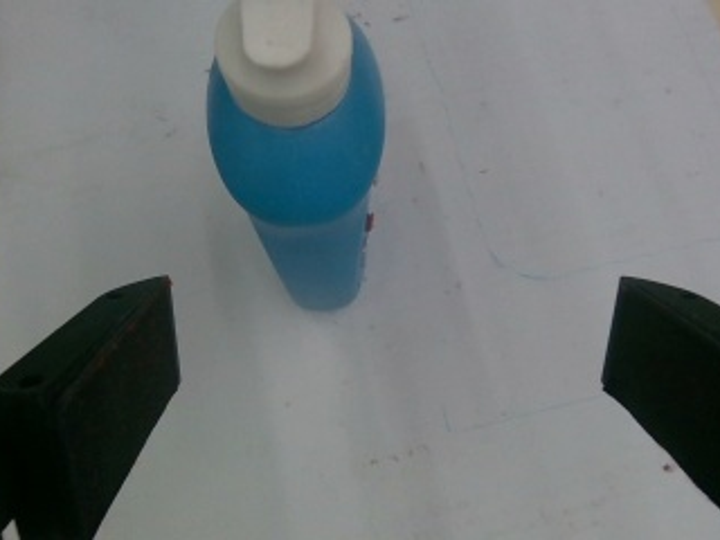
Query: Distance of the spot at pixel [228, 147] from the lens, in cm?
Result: Approximately 12.9 centimeters.
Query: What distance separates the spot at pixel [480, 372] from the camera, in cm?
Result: Somewhere near 28.3 centimeters.
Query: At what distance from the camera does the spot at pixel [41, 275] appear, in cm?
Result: The spot at pixel [41, 275] sits about 28.9 centimeters away.
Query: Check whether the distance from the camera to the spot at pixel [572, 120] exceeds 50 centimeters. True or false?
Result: false
